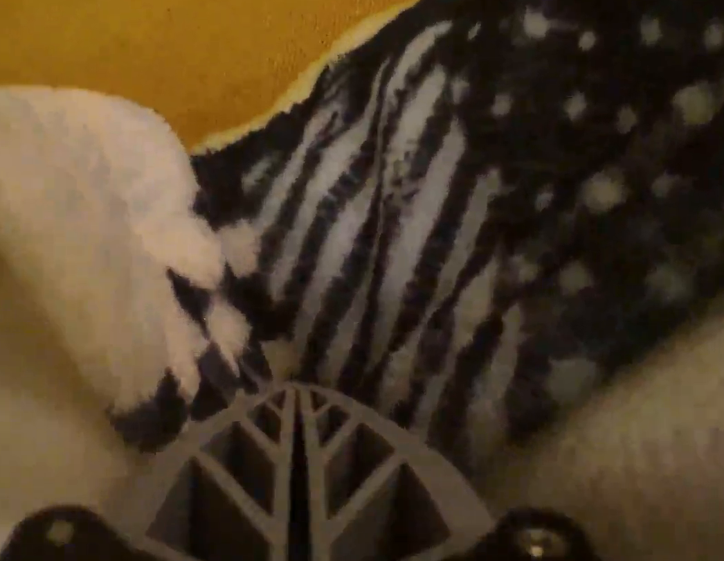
**distance from camera to pixel x=109, y=529 in centimeters?**
7.7 centimeters

**what is distance of pixel x=280, y=530 to the camera
Answer in centimeters.**
8.3 centimeters

**Can you see whether pixel x=187, y=66 or pixel x=322, y=517 is farther from the camera?**
Pixel x=187, y=66

**Can you tell how far pixel x=403, y=538 is from the camera in centimeters?**
9.4 centimeters

**Where along the depth axis is pixel x=191, y=49, counting from the camera in centimeters?**
30.5 centimeters

